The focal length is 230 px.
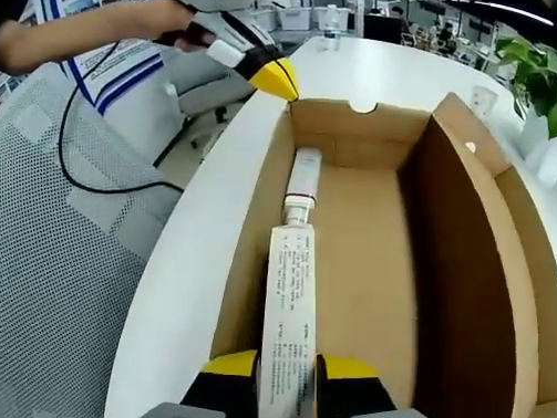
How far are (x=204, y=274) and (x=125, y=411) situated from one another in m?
0.165

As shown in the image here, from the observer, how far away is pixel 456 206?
0.487ft

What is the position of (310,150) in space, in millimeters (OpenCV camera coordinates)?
(35, -66, 255)

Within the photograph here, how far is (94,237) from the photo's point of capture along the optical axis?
0.195 metres

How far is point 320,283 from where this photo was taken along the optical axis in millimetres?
184

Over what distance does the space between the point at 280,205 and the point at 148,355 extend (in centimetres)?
18.5

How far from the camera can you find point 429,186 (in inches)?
7.80

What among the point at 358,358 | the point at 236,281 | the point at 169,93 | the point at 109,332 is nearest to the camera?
the point at 236,281

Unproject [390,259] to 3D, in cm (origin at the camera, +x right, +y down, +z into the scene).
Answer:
(10.1, 4.3, 19.0)

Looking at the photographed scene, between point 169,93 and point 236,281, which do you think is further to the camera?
point 169,93

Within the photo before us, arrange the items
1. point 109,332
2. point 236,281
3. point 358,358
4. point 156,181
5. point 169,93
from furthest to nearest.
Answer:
point 169,93, point 156,181, point 109,332, point 358,358, point 236,281

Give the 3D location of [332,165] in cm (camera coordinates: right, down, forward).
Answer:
(6.4, -5.4, 27.3)

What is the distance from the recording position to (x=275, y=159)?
0.192 metres

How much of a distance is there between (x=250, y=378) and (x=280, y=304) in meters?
0.045

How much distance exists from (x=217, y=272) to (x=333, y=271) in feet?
0.344

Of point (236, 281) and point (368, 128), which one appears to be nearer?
point (236, 281)

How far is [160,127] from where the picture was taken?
1.645 meters

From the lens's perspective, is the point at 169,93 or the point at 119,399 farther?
the point at 169,93

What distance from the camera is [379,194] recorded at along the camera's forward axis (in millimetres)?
241

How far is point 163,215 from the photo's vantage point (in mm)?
273

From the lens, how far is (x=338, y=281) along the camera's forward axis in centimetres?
18.3

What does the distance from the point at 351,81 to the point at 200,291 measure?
538 millimetres

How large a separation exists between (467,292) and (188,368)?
22.3 centimetres
